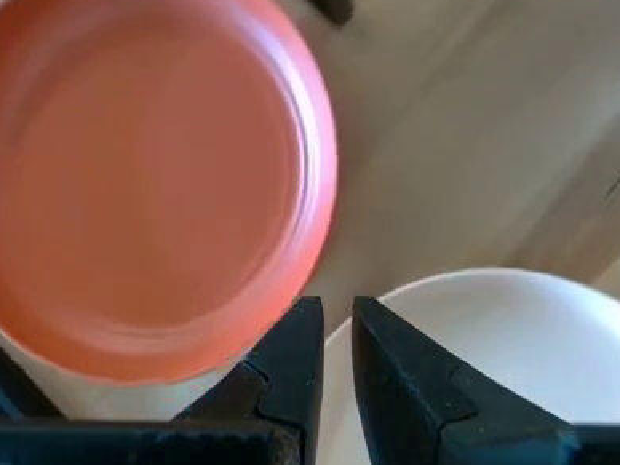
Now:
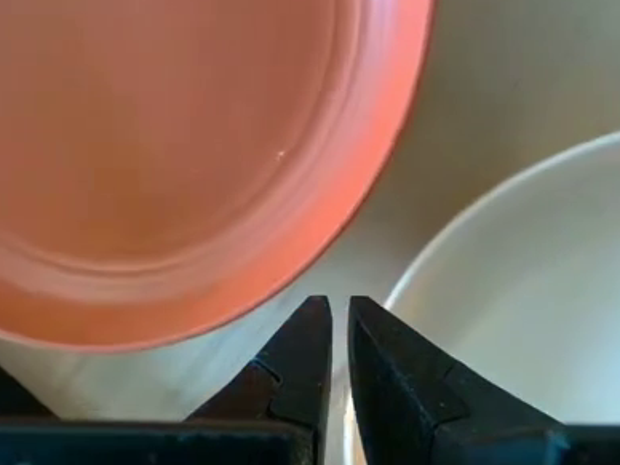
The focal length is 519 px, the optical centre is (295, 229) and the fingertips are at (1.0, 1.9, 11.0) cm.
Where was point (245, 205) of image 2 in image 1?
[229, 294]
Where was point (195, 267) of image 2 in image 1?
[193, 333]
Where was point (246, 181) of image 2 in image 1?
[231, 282]
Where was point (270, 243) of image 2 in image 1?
[242, 324]
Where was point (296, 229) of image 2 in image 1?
[258, 310]
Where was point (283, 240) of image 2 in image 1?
[250, 317]
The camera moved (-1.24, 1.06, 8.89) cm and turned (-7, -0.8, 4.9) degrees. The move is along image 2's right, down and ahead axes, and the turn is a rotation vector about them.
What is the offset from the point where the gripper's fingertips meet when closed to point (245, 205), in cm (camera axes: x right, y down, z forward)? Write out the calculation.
In image 1: (229, 294)
Lens distortion: small
With the camera's turn undone = (229, 294) rotated by (7, 0.8, -4.9) degrees = (240, 235)
Disparity in y = 235 - 205 = 30 px
Pixels from centre = 235 - 229 = 6 px
Depth = (focal length * move down - pixels from centre * move ahead) / disparity = (519 * 1.06 - 6 * 8.89) / 30 = (550.14 - 53.34) / 30 = 496.8 / 30 = 16.6 cm
Right of the camera = (x - centre x) * depth / focal length = (245 - 295) * 16.6 / 519 = -1.6 cm
Down from the camera = (y - centre y) * depth / focal length = (205 - 229) * 16.6 / 519 = -0.8 cm
From the fingertips = (right, down, depth) - fingertips = (-1.6, -0.8, 16.6) - (1.0, 1.9, 11.0) = (-2.6, -2.7, 5.6) cm
Would closing now pinch that exact spot? no
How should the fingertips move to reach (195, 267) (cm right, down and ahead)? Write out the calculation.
In image 1: (193, 333)
Lens distortion: small, but the point shifts too little to triangulate reliably
Depth by eye ≈ 15.7 cm
Right of the camera = (x - centre x) * depth / focal length = (195 - 295) * 15.7 / 519 = -3.0 cm
Down from the camera = (y - centre y) * depth / focal length = (267 - 229) * 15.7 / 519 = 1.1 cm
From the fingertips = (right, down, depth) - fingertips = (-3.0, 1.1, 15.7) - (1.0, 1.9, 11.0) = (-4.0, -0.8, 4.7) cm
Would closing now pinch that exact spot? no
